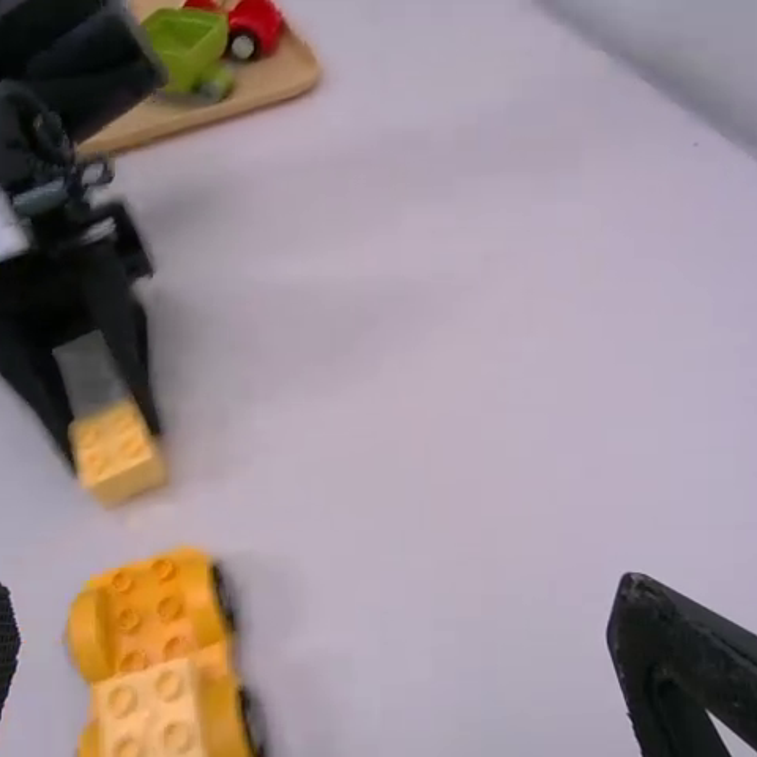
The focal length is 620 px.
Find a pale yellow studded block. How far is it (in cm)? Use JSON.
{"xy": [117, 453], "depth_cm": 27.2}
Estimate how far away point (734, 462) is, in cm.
26.8
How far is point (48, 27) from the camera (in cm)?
26.5
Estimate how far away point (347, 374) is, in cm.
31.7
